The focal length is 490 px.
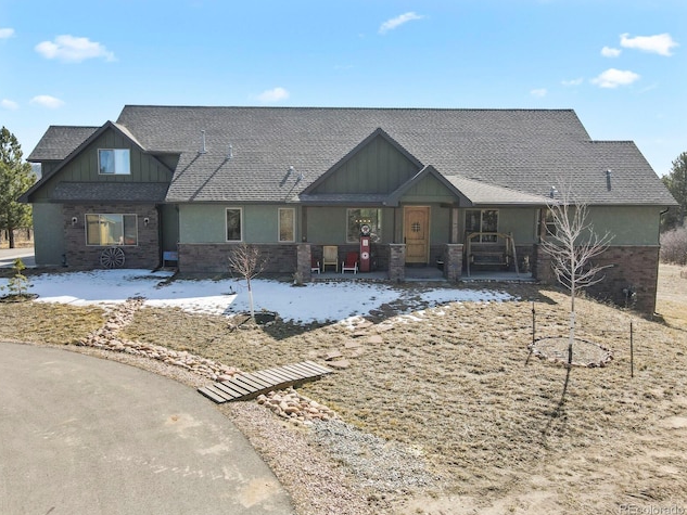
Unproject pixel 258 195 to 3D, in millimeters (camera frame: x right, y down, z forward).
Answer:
(-2971, -2171, 17258)

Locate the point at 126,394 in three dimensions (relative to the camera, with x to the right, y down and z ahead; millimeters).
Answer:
(-3398, 2140, 7690)

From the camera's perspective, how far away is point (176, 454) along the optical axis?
590 cm

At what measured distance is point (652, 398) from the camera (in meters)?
7.86

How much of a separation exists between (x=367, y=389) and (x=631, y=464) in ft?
12.4

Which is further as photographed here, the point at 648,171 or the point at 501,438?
the point at 648,171

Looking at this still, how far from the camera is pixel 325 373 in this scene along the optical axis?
8778 mm

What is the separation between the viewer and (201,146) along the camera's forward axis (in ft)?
64.9

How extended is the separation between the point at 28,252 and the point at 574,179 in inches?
1120

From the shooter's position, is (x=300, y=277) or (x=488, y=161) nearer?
(x=300, y=277)

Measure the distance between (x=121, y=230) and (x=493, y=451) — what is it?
16544mm

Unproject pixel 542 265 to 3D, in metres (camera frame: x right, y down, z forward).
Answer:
(6.29, 0.24, 15.61)

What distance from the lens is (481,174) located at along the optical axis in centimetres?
1852

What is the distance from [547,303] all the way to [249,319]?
7985 mm

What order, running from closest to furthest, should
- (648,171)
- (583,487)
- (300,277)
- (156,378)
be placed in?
(583,487) → (156,378) → (300,277) → (648,171)

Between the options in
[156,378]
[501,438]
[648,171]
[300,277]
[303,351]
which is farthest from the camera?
[648,171]

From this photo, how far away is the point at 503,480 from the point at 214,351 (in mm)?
6170

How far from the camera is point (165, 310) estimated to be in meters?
12.6

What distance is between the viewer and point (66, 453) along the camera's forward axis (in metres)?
5.88

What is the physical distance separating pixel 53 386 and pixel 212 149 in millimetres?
13407

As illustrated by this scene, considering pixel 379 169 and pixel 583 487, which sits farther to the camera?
pixel 379 169

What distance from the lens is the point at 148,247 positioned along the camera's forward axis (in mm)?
18585

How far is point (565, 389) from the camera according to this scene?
8.06m
